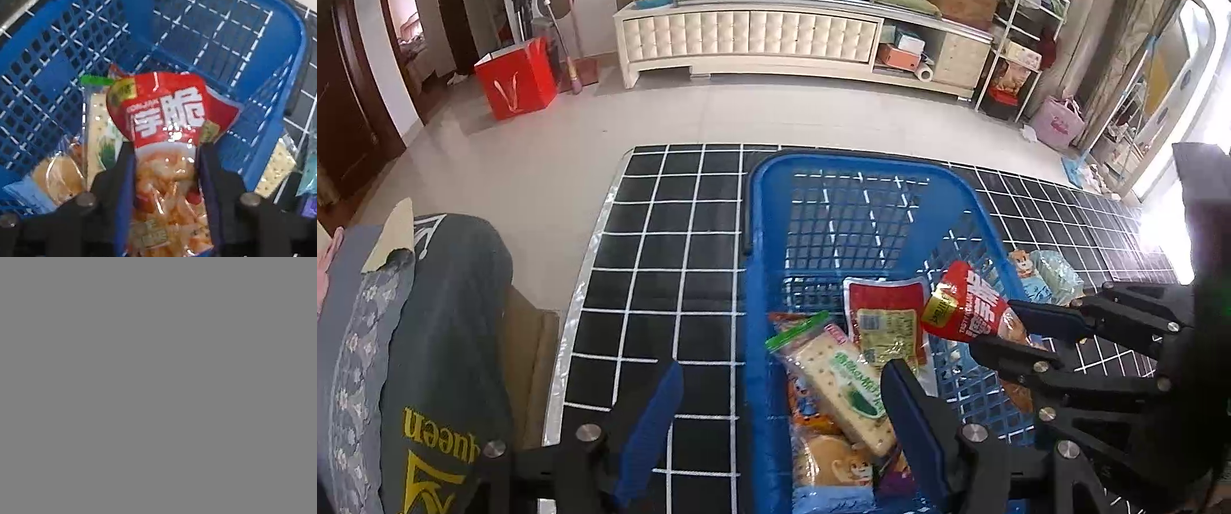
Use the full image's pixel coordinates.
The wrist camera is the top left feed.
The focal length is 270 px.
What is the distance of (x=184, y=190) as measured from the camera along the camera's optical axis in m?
0.110

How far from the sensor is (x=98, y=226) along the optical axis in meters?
0.076

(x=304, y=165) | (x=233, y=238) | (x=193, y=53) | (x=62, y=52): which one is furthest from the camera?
(x=193, y=53)

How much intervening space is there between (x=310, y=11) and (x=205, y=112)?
321 millimetres

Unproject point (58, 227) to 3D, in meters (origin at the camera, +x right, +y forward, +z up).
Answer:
(-0.029, 0.071, -0.030)

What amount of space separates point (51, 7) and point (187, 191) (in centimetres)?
15.2

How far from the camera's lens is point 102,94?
24.1cm

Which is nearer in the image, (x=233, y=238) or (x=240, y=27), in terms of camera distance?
(x=233, y=238)

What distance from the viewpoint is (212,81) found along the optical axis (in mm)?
282

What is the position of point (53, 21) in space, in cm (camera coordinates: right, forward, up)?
(-7.9, 17.3, 7.6)

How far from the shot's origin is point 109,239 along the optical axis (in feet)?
0.233

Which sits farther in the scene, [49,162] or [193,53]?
[193,53]

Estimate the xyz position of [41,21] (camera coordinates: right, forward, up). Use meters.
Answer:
(-0.084, 0.162, 0.073)

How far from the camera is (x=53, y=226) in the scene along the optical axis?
71mm

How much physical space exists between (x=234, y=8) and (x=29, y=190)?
228 millimetres

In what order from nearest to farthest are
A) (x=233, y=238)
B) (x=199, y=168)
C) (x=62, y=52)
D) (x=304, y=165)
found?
(x=233, y=238) < (x=199, y=168) < (x=62, y=52) < (x=304, y=165)

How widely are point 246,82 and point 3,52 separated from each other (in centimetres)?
21.0

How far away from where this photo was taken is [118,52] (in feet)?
0.913

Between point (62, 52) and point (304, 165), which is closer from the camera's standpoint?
point (62, 52)

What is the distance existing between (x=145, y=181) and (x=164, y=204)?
1.2 centimetres

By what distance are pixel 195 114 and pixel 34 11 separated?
0.311 m

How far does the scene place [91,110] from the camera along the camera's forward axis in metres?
0.235

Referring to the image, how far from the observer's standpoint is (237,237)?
0.070m
